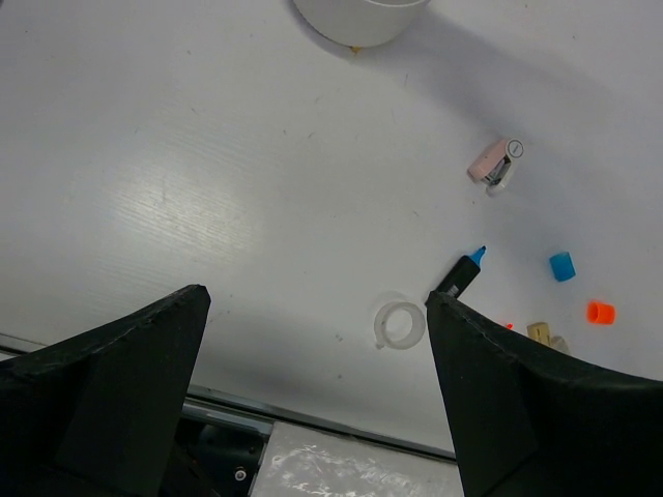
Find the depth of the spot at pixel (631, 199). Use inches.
21.6 in
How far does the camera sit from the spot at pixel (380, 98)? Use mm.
447 mm
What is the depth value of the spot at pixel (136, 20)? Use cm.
37.7 cm
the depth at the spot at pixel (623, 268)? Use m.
0.539 m
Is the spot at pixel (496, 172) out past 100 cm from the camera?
no
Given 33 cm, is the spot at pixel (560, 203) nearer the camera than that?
no
